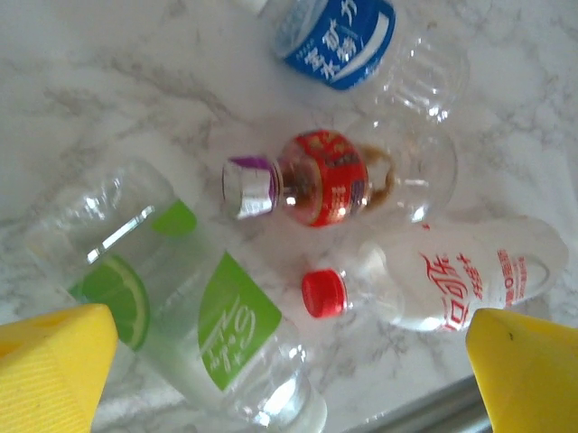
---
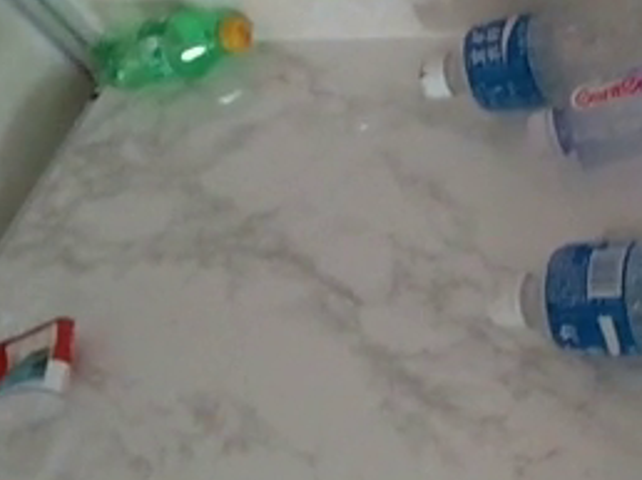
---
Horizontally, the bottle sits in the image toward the left.
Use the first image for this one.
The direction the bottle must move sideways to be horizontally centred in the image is left.
